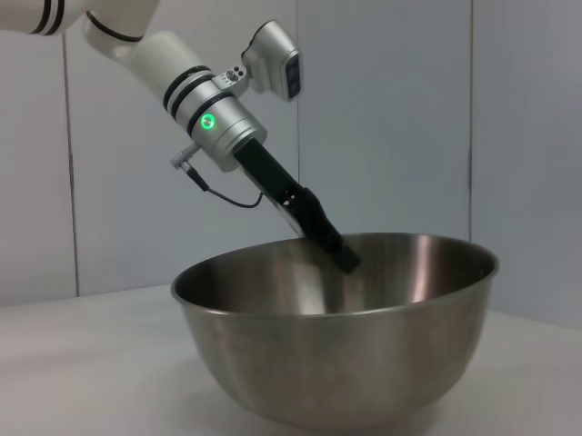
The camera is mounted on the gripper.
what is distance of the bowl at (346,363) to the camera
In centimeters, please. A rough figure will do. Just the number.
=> 29
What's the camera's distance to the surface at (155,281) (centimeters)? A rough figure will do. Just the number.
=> 87
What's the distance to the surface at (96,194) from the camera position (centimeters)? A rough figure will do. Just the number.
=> 81
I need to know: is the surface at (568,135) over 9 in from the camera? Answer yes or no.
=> Yes
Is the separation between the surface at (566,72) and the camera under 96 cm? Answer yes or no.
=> Yes
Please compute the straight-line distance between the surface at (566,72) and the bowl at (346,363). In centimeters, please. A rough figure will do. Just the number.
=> 45
